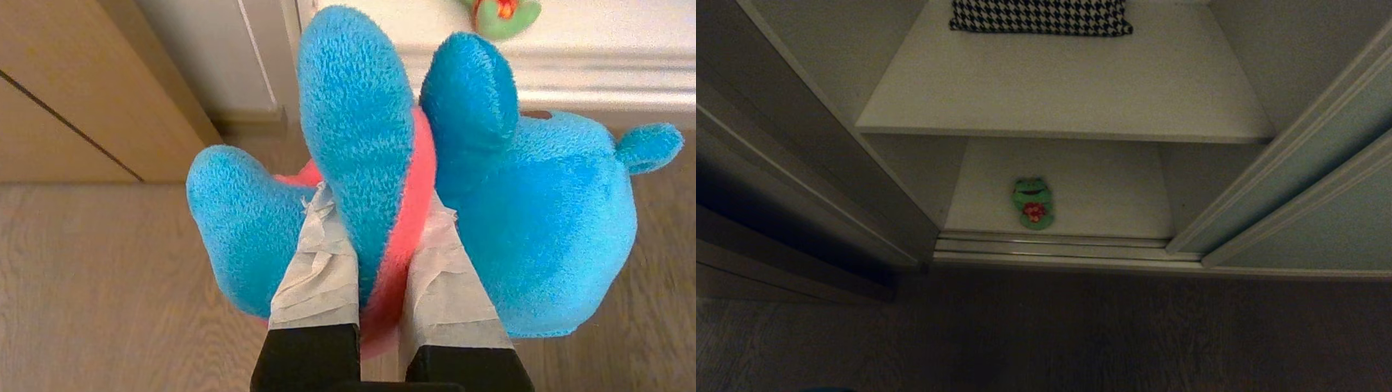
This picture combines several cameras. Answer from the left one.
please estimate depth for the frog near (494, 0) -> approximately 65.4 cm
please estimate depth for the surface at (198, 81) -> approximately 61.3 cm
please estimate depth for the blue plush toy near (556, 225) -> approximately 14.3 cm
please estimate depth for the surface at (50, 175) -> approximately 66.7 cm
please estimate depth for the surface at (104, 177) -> approximately 67.5 cm
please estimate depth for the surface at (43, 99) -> approximately 45.0 cm
